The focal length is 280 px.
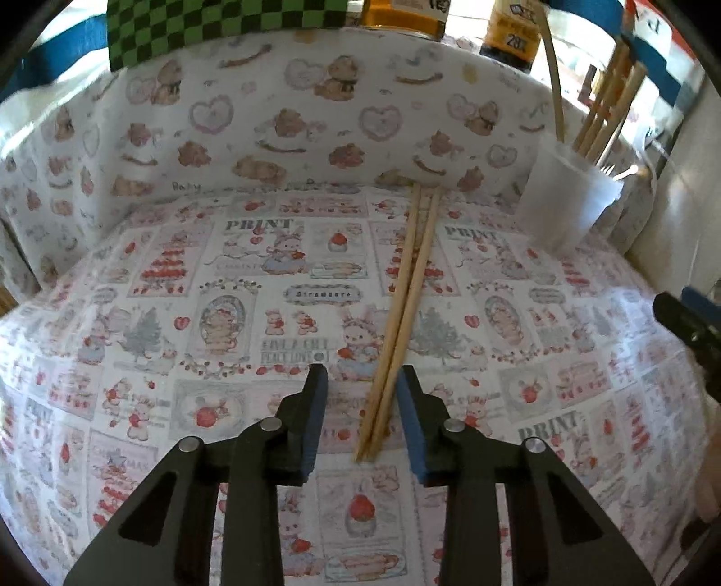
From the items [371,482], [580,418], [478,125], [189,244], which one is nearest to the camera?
[371,482]

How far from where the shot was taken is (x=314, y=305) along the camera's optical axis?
0.515 feet

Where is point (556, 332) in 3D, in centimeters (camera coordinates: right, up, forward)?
(14.6, -2.3, 16.5)

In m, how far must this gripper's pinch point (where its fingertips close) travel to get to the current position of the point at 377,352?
0.018

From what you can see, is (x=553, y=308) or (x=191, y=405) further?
(x=553, y=308)

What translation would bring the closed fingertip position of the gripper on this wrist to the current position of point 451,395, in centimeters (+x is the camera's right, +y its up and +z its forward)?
(4.8, -1.4, 0.2)

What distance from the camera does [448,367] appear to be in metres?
0.142

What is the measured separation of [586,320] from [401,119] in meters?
0.229

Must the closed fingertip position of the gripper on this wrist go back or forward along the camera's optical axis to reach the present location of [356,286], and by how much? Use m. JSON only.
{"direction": "forward", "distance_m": 0.038}

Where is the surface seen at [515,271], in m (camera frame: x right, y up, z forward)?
(0.127, 0.024, 0.198)

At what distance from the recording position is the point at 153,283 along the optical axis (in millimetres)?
152

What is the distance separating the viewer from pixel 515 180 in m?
0.250

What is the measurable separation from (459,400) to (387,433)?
0.042m

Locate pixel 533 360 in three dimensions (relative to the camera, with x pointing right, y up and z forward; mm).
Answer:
(112, -38, 149)

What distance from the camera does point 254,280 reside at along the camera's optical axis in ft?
0.534

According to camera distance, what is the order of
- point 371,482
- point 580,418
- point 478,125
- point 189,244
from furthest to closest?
point 478,125
point 189,244
point 580,418
point 371,482

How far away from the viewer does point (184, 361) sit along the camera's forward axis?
0.125 m

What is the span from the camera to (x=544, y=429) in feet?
0.398

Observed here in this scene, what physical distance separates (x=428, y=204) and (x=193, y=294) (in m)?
0.205

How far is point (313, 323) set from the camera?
15.0cm

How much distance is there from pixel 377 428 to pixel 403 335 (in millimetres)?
53

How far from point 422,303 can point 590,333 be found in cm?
15.4

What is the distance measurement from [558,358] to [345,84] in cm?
24.7

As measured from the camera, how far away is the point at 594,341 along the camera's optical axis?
0.538 feet

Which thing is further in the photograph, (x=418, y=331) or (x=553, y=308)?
(x=553, y=308)

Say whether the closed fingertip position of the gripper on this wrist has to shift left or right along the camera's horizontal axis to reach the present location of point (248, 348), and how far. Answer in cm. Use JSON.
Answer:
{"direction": "left", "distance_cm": 5.8}

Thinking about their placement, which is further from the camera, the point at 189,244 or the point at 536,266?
the point at 536,266
